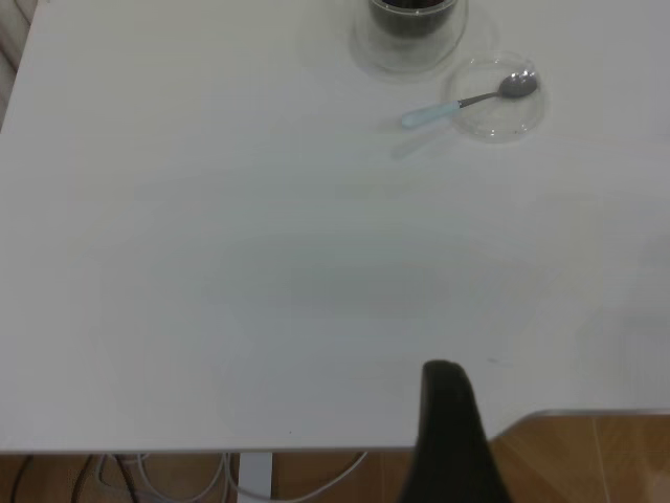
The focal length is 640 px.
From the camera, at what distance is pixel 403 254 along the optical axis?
51.7cm

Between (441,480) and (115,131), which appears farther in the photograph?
(115,131)

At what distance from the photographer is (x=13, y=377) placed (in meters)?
0.488

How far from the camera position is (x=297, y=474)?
1177 millimetres

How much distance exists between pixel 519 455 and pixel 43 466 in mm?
913

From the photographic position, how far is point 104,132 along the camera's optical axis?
1.902ft

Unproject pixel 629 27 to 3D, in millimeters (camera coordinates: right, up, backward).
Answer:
(269, 217, -606)

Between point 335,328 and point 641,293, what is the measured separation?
0.771 feet

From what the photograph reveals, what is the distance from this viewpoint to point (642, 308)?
0.490 m

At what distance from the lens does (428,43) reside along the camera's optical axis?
0.569 metres

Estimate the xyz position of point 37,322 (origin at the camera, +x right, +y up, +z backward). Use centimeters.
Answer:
(-23.8, -4.9, -50.6)

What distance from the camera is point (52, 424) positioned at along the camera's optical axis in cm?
47.2

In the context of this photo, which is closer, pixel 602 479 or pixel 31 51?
pixel 31 51

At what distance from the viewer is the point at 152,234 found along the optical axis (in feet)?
1.754

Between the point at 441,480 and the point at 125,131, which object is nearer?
the point at 441,480

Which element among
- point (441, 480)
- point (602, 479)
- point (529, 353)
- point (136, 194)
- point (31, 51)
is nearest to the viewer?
point (441, 480)

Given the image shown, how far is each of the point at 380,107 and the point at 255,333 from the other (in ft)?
0.770

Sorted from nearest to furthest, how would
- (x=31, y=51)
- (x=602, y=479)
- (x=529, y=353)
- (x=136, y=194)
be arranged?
1. (x=529, y=353)
2. (x=136, y=194)
3. (x=31, y=51)
4. (x=602, y=479)

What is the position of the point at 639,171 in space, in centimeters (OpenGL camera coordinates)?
(24.7, 7.3, -53.9)

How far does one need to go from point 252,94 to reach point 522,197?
259 millimetres

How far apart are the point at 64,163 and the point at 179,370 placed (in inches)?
8.75

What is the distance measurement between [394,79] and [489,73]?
8.7cm

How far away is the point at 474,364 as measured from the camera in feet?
1.566
